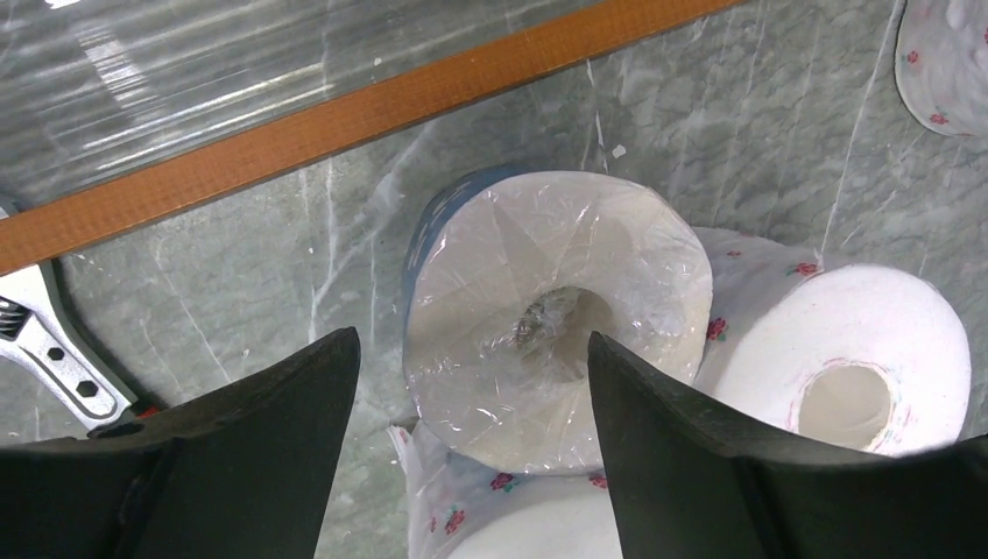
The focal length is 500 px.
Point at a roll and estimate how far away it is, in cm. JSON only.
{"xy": [838, 355], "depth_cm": 17.4}
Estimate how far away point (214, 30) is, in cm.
21.7
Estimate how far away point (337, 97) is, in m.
0.232
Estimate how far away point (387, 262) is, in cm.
25.5
